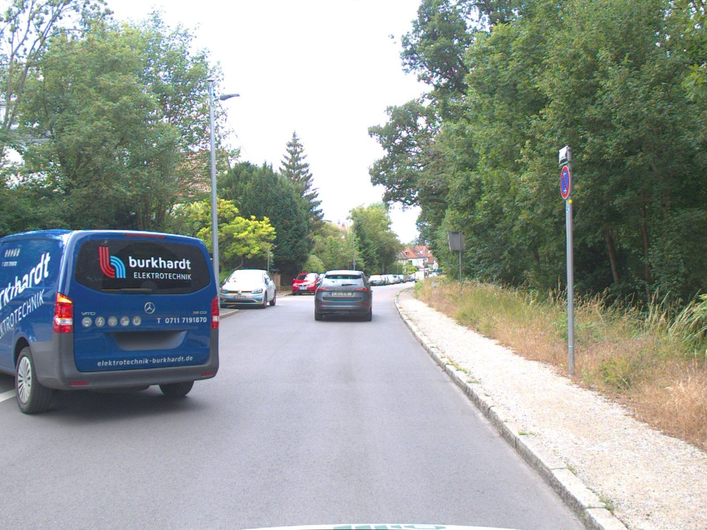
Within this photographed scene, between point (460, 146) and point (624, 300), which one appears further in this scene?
point (460, 146)

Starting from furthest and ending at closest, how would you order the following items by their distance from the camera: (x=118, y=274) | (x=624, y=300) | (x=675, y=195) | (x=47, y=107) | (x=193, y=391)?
(x=47, y=107)
(x=624, y=300)
(x=675, y=195)
(x=193, y=391)
(x=118, y=274)

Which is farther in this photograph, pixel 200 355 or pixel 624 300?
pixel 624 300

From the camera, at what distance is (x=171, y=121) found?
83.9 feet

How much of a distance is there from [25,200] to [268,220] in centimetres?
2718

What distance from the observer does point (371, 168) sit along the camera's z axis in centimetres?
7304

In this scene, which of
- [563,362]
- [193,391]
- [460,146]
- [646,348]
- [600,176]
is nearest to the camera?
[193,391]

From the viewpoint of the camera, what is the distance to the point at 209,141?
27804 mm

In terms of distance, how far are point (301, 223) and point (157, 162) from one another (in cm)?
2912

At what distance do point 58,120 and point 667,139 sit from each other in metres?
16.0

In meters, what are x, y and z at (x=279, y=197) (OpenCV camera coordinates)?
(-5.28, -4.59, 50.52)

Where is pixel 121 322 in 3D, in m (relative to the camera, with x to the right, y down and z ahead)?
(-2.26, 0.53, 6.95)

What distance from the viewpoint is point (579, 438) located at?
240 inches

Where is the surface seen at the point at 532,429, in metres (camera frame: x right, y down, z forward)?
(1.62, 1.41, 6.44)

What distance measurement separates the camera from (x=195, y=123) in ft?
84.3

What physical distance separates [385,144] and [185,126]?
45788mm

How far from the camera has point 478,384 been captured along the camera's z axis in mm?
8852

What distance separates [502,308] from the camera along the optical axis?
16.9m

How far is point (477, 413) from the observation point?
776cm

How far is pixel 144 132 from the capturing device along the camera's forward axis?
22.3m

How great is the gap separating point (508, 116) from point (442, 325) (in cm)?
520

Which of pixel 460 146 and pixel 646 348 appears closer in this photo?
pixel 646 348

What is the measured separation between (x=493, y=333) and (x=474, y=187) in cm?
1325
